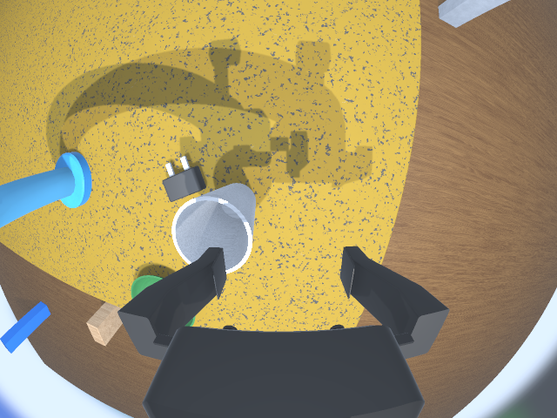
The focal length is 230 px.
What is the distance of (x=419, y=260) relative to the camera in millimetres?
1215

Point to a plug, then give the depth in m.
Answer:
[183, 181], 0.246 m

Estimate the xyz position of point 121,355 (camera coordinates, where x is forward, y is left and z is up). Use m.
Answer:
(1.597, 1.595, -1.489)

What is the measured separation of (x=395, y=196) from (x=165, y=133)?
0.303 meters

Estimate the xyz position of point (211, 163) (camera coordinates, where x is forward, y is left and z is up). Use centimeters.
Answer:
(26.2, 8.1, 5.5)

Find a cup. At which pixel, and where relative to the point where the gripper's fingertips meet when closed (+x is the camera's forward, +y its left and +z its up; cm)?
(217, 225), offset (10.0, 7.0, 1.8)

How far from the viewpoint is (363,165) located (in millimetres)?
260

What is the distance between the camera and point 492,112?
0.930m

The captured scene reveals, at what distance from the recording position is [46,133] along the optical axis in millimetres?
245

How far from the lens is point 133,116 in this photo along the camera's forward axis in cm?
24.4

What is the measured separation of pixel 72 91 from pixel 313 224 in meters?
0.435

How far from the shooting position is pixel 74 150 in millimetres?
255

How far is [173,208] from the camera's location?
0.279m

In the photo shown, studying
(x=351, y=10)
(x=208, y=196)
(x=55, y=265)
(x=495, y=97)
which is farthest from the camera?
(x=495, y=97)

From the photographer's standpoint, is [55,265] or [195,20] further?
[55,265]

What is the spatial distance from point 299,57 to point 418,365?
2.515 m

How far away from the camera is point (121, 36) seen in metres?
0.208

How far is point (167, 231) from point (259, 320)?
19.3 cm

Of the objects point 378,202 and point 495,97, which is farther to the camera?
point 495,97
